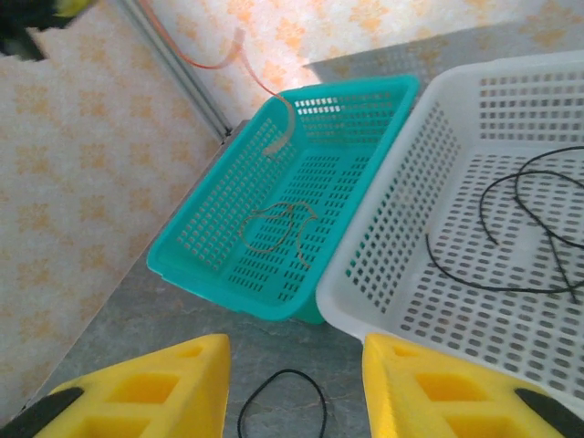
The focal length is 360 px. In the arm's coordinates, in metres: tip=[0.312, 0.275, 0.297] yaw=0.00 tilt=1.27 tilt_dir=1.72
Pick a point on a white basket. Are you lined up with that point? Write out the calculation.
White basket: at (487, 116)
Going straight down, the gripper lands: below the picture
Error right in the picture ≈ 0.154 m
Error up in the picture ≈ 0.350 m
Picture right, in the arm's axes = (cos(yaw), sin(yaw)) = (cos(0.00), sin(0.00)) = (1.000, 0.000)
Picture up, in the arm's axes = (-sin(yaw), cos(yaw)) = (0.000, 1.000)
Move = error right * picture right + error up * picture up = 0.154 * (1.000, 0.000) + 0.350 * (0.000, 1.000) = (0.154, 0.350) m
Goal = tip + move = (0.312, 0.275) + (0.154, 0.350) = (0.466, 0.625) m
Length of the move = sqrt(0.154^2 + 0.350^2) = 0.382 m
Lined up (within 0.02 m)? 0.382 >= 0.02, so no
